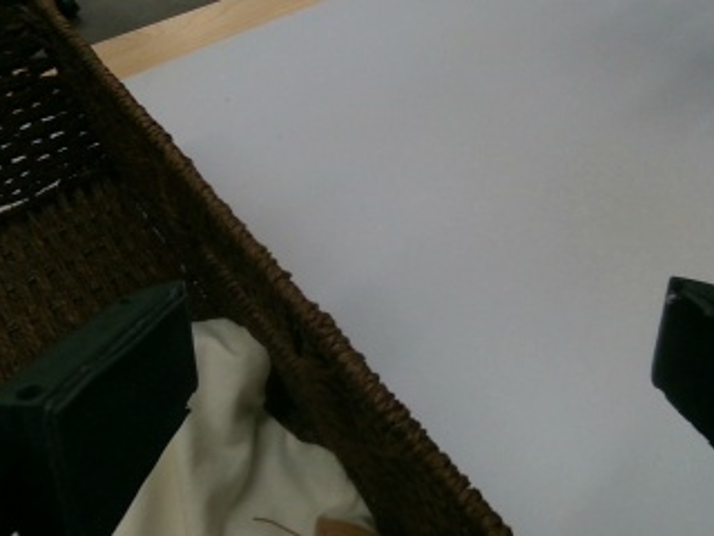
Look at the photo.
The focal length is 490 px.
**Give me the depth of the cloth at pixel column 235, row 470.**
20 centimeters

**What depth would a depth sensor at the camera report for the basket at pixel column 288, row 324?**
15 centimeters

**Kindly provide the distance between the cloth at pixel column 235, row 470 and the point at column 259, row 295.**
8 centimeters

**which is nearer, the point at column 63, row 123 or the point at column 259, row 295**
the point at column 259, row 295

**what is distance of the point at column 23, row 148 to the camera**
27 centimeters

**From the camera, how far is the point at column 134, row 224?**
29 centimeters

